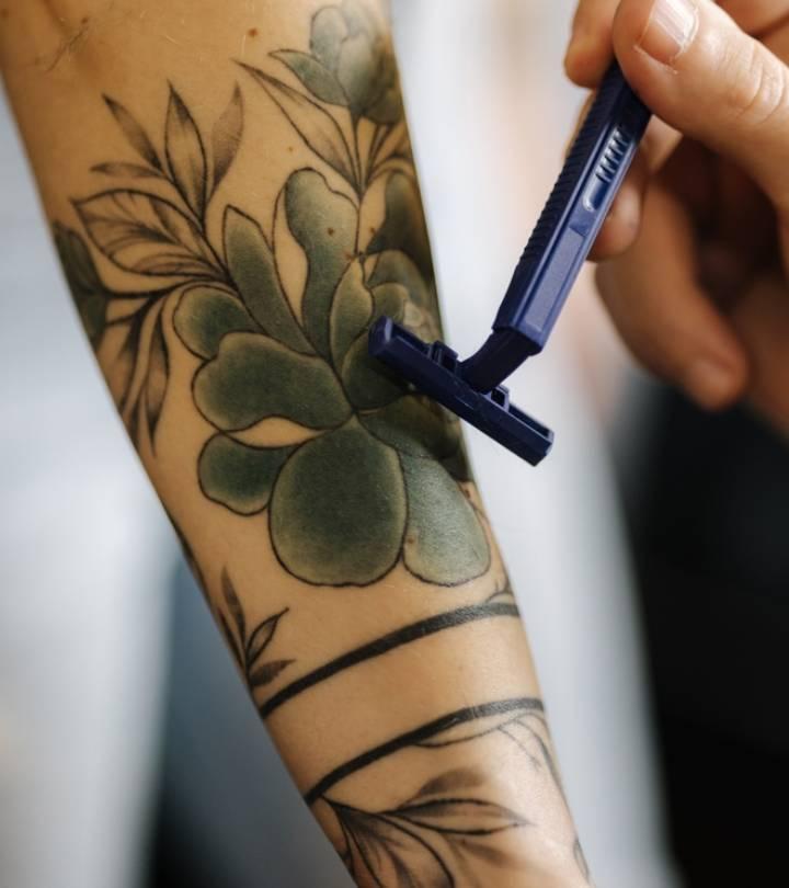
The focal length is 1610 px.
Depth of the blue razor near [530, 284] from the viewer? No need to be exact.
about 12 inches
